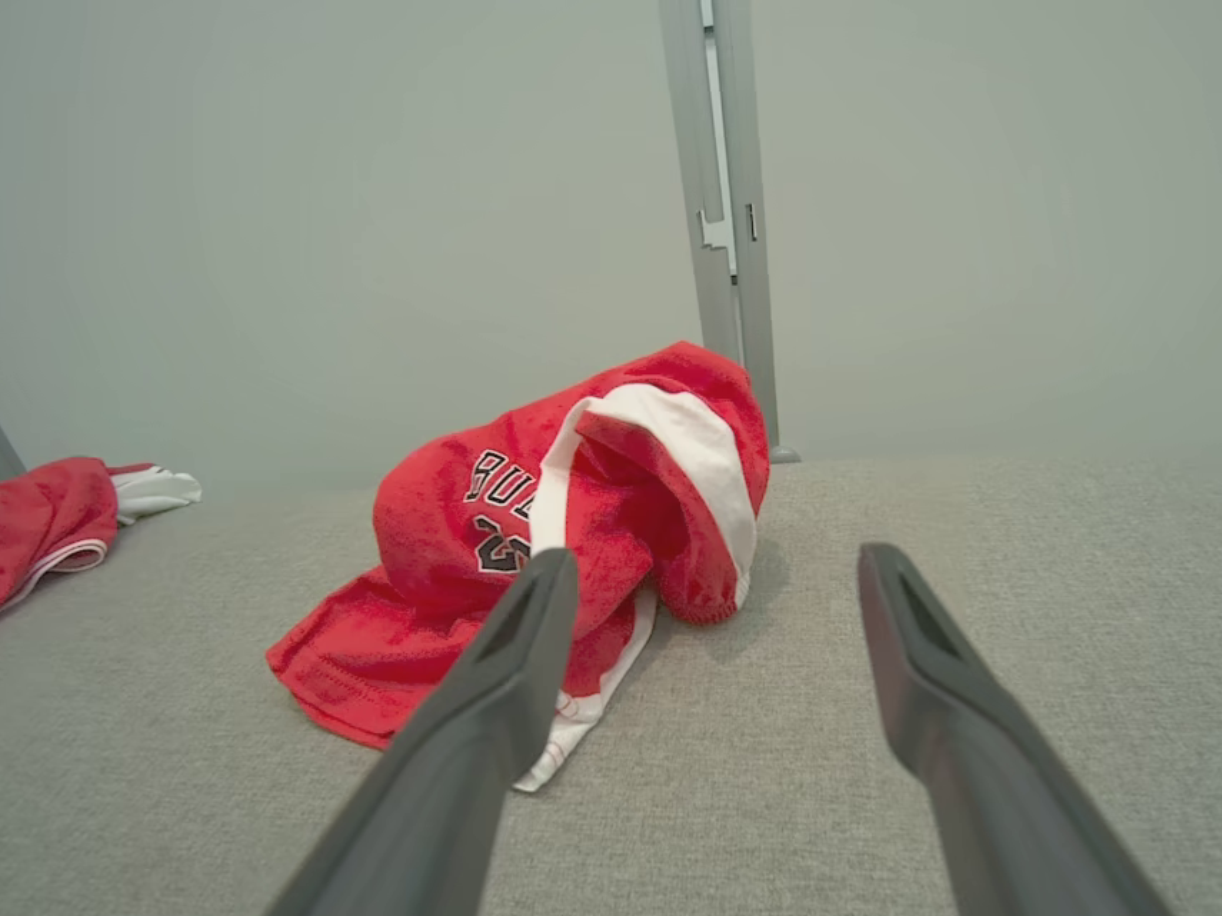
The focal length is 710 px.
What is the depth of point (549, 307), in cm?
75.1
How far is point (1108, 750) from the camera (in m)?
0.238
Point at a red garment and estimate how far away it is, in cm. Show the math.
Location: (612, 473)
Opposite edges: (343, 735), (747, 378)
Apparent span = sqrt((747 - 343)^2 + (735 - 378)^2) = 539 px
Physical span ≈ 22.7 cm
Depth = focal length * physical span / apparent span = 710 * 22.7 / 539 = 29.9 cm
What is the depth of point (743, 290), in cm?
72.9
